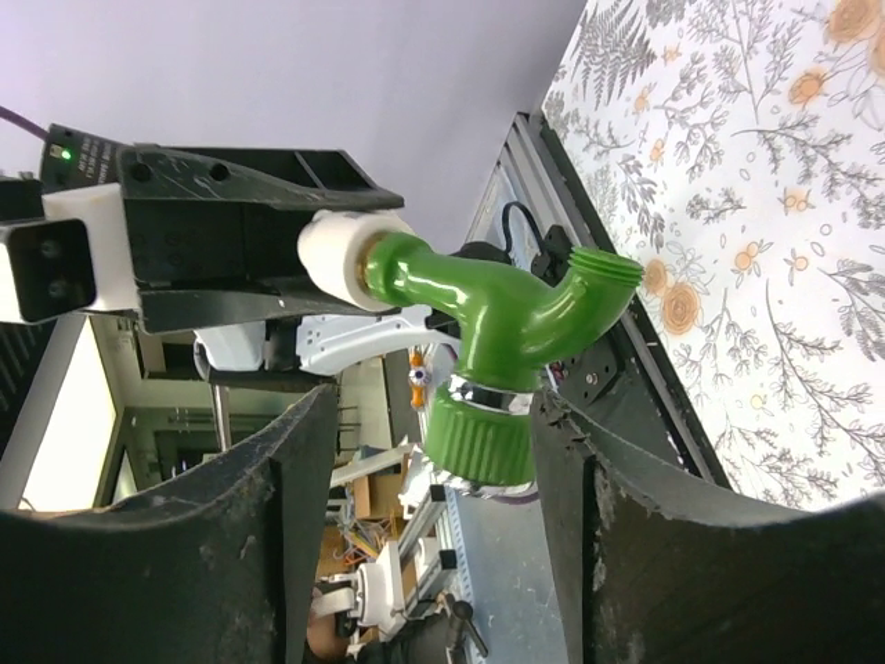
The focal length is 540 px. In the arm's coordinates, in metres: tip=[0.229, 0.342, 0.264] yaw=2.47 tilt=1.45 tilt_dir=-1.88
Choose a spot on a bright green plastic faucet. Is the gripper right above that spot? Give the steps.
Bright green plastic faucet: pixel (520, 324)
Spot straight below the gripper: (494, 401)
Gap right in the picture ≈ 0.010 m
Gap up in the picture ≈ 0.021 m
Picture right, in the arm's axes = (cos(yaw), sin(yaw)) = (cos(2.47), sin(2.47)) = (-0.783, 0.622)
Picture up, in the arm's axes = (-sin(yaw), cos(yaw)) = (-0.622, -0.783)
Move = gap right · picture right + gap up · picture up = 0.010 · (-0.783, 0.622) + 0.021 · (-0.622, -0.783) = (-0.021, -0.010) m
Goal = tip + move = (0.229, 0.342) + (-0.021, -0.010) = (0.208, 0.332) m
Distance to move = √((-0.021)² + (-0.010)²) = 0.023 m
Lined up (within 0.02 m)? 0.023 ≥ 0.02, so no
